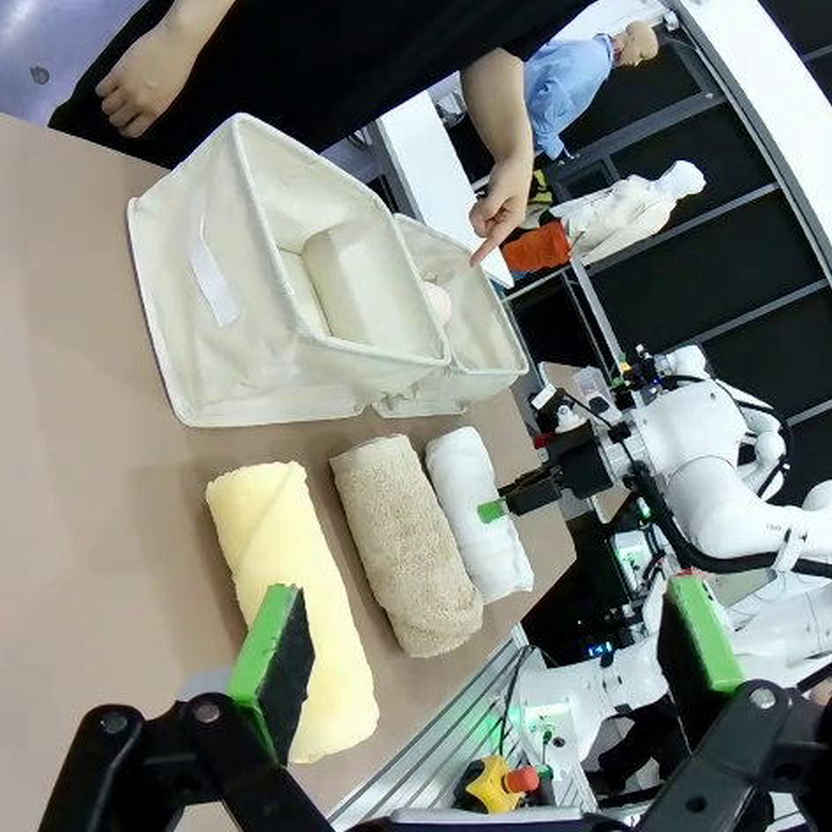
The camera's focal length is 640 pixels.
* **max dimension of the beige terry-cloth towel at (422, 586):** 20.4 cm
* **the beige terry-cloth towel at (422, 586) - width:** 8.7 cm
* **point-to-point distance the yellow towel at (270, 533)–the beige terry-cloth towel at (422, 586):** 18.4 cm
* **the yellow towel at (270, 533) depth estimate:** 41.8 cm
